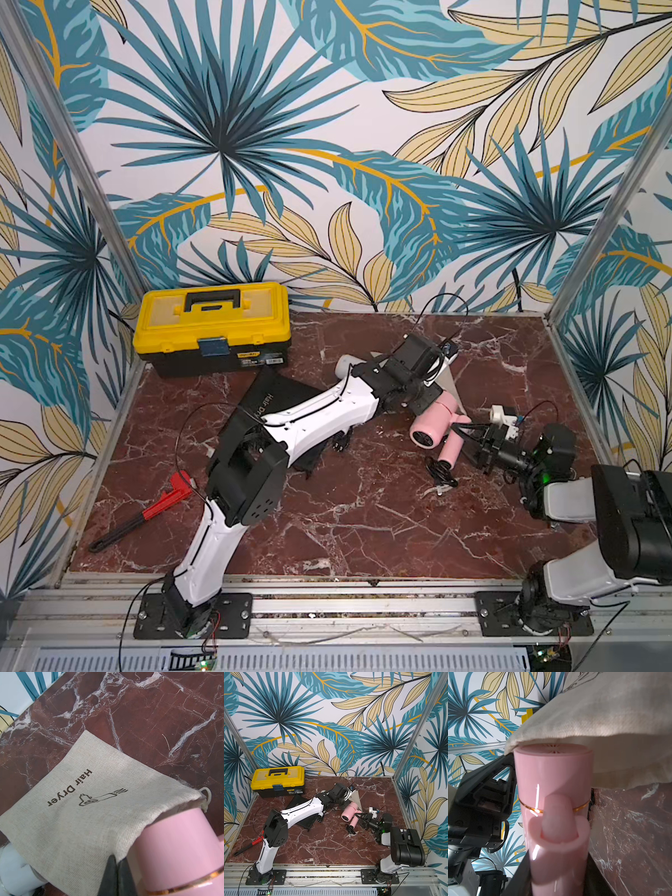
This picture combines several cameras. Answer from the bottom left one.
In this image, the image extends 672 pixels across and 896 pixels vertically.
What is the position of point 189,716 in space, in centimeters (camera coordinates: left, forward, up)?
(-15.1, 28.2, 12.4)

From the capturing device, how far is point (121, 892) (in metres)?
0.068

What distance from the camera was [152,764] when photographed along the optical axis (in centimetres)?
26.6

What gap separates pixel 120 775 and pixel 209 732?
18.2 cm

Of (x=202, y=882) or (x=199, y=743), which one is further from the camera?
(x=199, y=743)

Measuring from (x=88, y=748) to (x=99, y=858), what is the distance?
22.5 cm

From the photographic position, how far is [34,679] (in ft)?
1.178

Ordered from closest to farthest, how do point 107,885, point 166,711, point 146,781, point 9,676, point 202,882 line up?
point 107,885 → point 202,882 → point 146,781 → point 166,711 → point 9,676

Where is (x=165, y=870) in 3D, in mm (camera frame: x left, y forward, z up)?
(-36, 101, -53)

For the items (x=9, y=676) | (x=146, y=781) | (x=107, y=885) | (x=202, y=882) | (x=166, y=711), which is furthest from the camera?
(x=9, y=676)

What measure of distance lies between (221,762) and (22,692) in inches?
17.63

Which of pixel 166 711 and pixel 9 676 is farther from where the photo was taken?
pixel 9 676

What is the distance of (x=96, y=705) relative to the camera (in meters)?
0.324

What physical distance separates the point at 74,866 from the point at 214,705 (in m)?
0.345

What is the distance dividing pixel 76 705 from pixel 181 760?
24.9 centimetres

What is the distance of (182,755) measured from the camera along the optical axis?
26.3 cm

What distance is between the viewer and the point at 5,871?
18.9cm

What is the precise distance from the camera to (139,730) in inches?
11.43

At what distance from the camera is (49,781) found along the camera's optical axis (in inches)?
11.05

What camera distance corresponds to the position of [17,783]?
0.301 m

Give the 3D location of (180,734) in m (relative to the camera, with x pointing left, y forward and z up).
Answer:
(-0.129, 0.274, 0.087)

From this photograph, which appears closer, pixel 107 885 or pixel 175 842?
pixel 107 885

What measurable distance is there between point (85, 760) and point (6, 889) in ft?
0.657
